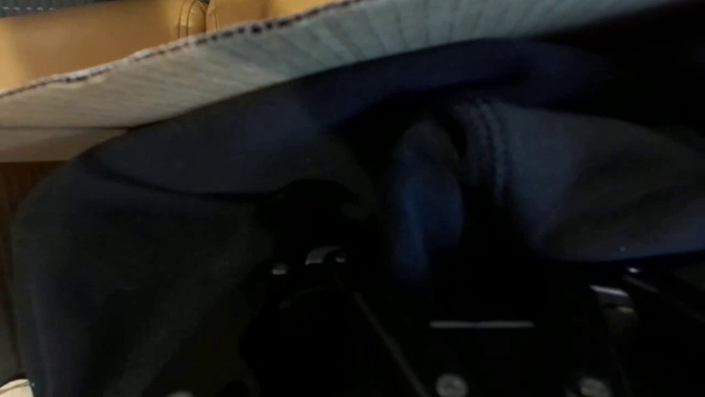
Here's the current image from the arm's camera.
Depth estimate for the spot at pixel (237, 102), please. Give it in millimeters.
The depth is 130 millimeters.
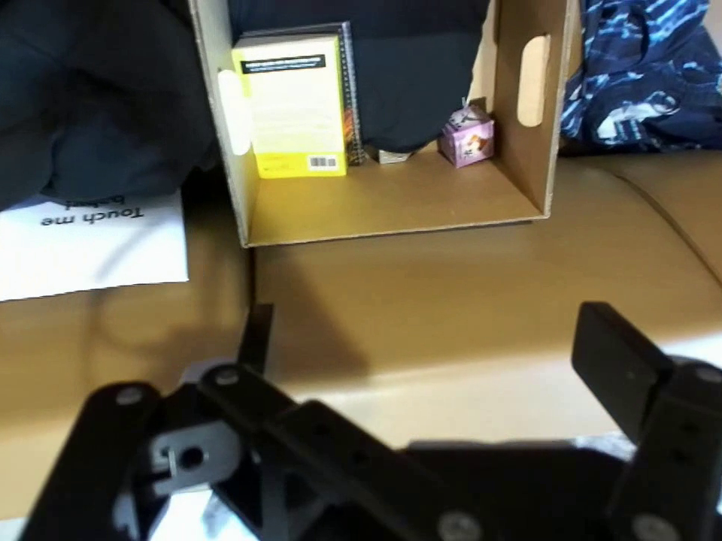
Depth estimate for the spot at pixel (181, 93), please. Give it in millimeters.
The depth is 681 millimeters.
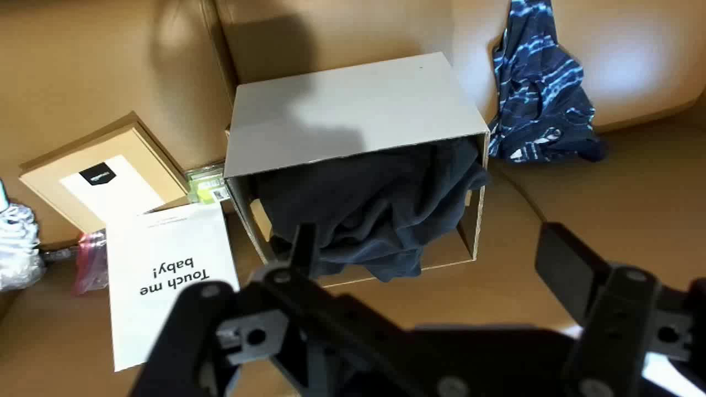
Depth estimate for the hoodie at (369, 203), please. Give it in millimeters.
The depth is 591 millimeters.
